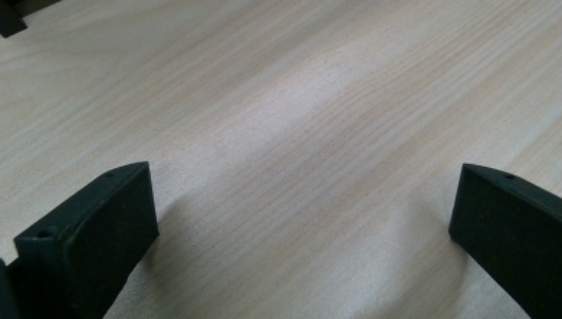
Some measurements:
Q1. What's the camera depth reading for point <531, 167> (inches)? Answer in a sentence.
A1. Along the camera's viewing axis, point <531, 167> is 5.1 in out.

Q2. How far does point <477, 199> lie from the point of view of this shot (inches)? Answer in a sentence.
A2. The distance between the lens and point <477, 199> is 3.3 in.

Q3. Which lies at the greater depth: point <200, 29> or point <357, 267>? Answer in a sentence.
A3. Between point <200, 29> and point <357, 267>, the more distant from the lens is point <200, 29>.

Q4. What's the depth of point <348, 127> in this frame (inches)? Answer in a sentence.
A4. In camera coordinates, point <348, 127> has a depth of 5.4 in.

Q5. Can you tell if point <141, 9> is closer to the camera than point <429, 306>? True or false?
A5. False.

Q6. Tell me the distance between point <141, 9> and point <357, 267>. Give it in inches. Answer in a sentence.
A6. From point <141, 9> to point <357, 267> it is 6.6 in.

